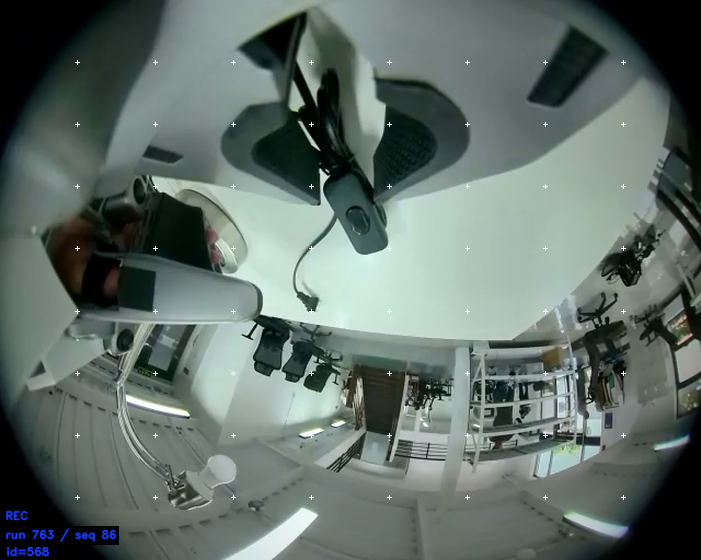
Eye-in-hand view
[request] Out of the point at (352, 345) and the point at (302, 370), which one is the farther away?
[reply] The point at (352, 345)
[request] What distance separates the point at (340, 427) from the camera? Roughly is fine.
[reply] 15 ft
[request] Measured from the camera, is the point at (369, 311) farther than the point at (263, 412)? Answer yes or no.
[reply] No
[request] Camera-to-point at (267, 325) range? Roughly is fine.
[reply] 8 ft
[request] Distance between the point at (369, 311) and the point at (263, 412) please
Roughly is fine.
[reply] 13 ft
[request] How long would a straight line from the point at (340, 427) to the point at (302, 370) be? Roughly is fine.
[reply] 13 ft
